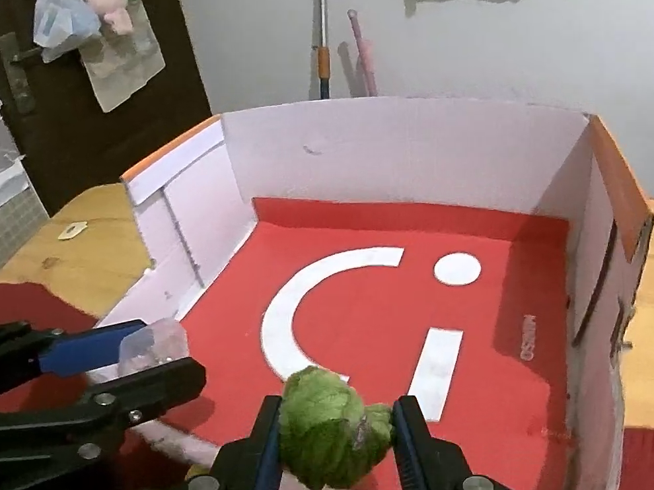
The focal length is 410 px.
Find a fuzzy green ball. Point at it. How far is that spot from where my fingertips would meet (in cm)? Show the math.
Where the fingertips would meet: at (340, 416), depth ≈ 12.9 cm
Fuzzy green ball: at (334, 438), depth ≈ 9.9 cm
Forward = object depth - fingertip depth = 9.9 - 12.9 = -3.0 cm
Right of the fingertips ≈ -0.2 cm
Down from the fingertips ≈ -0.3 cm
Distance = sqrt(forward^2 + right^2 + down^2) = sqrt((-3.0)^2 + (-0.2)^2 + (-0.3)^2) = 3.0 cm
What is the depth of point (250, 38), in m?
1.214
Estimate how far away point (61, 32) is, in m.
0.744
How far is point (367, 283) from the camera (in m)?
0.281
